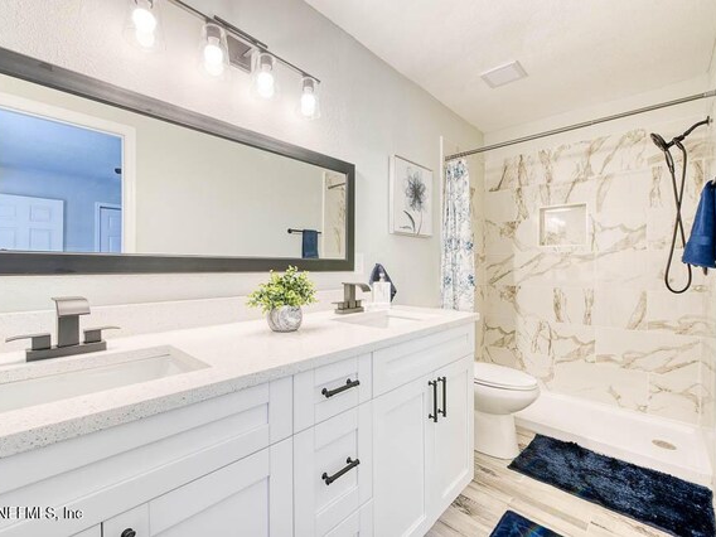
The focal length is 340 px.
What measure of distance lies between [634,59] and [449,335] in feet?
7.20

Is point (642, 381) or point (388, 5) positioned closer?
point (388, 5)

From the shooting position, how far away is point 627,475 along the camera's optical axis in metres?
1.92

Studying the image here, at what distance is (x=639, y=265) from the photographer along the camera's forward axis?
260cm

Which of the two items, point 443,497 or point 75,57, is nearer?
point 75,57

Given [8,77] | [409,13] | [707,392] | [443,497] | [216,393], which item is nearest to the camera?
[216,393]

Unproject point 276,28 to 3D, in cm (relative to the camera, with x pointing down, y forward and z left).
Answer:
(-112, 159, 38)

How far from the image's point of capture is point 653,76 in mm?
2395

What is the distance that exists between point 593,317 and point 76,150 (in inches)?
131

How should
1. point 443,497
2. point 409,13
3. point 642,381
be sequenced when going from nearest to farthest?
point 443,497 < point 409,13 < point 642,381

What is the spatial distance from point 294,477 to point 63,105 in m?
1.27

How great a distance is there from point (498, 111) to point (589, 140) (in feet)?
2.44

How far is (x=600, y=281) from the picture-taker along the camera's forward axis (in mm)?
2742

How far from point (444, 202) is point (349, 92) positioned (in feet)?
3.59

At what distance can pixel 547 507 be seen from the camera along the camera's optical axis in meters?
1.67

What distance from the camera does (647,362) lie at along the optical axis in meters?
2.56

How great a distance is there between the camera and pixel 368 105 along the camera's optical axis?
6.86 feet

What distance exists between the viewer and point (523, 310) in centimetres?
311

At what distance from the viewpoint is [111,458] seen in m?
0.59

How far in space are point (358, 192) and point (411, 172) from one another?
0.55 m

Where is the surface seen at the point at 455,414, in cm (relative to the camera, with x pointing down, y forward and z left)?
(67, 159, -44)

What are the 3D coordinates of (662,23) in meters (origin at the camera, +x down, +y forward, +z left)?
(-1.31, 1.88, -1.63)
